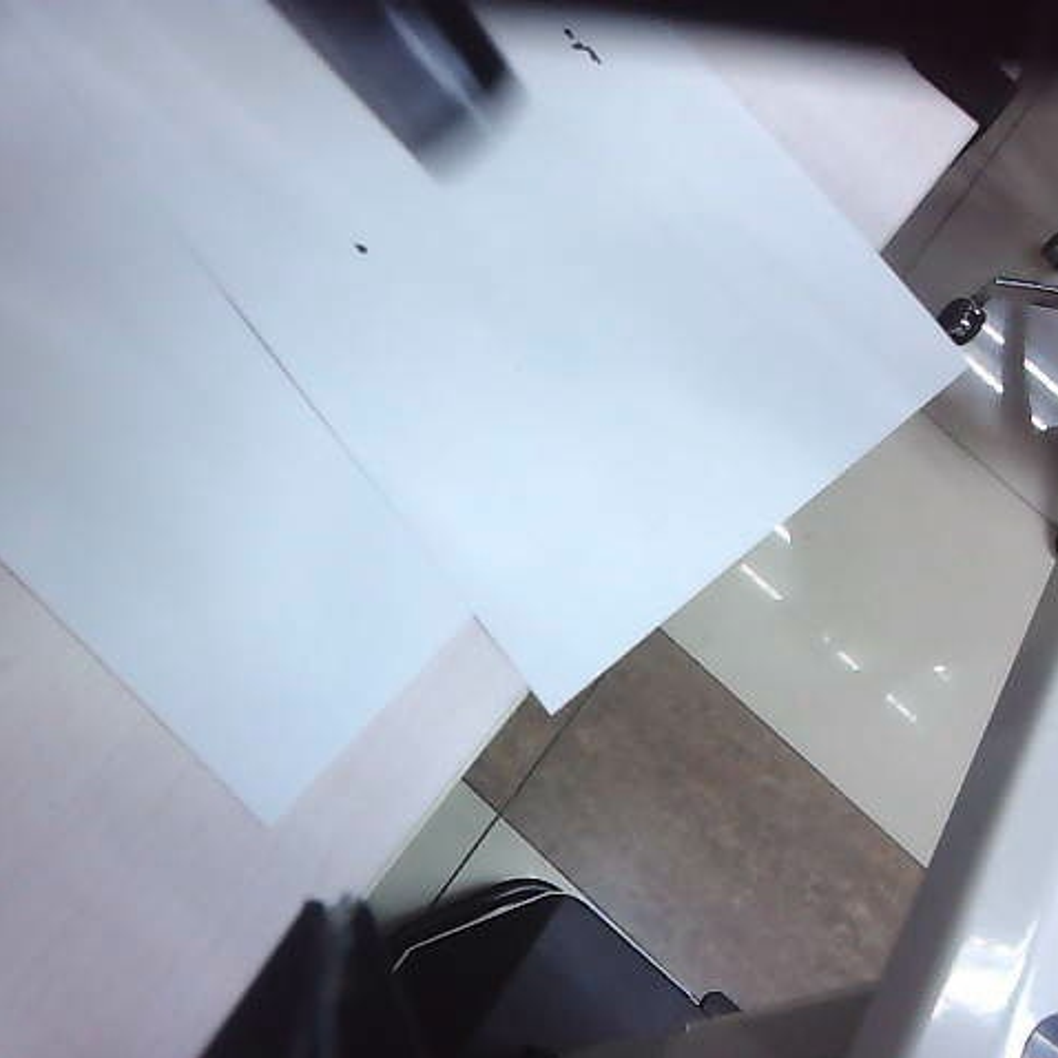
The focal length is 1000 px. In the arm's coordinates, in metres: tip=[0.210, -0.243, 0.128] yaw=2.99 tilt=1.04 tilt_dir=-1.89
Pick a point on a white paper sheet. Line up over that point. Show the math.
White paper sheet: at (5, 308)
Spot straight below the gripper: (216, 1013)
Error right in the picture: about -0.067 m
Error up in the picture: about 0.140 m
Picture right, in the arm's axes = (cos(yaw), sin(yaw)) = (cos(2.99), sin(2.99)) = (-0.989, 0.151)
Picture up, in the arm's axes = (-sin(yaw), cos(yaw)) = (-0.151, -0.989)
Move = error right * picture right + error up * picture up = -0.067 * (-0.989, 0.151) + 0.140 * (-0.151, -0.989) = (0.045, -0.149) m
New position = tip + move = (0.210, -0.243) + (0.045, -0.149) = (0.255, -0.392) m
Length of the move = sqrt(0.045^2 + (-0.149)^2) = 0.156 m
Already lined up (within 0.02 m)? 0.156 >= 0.02, so no
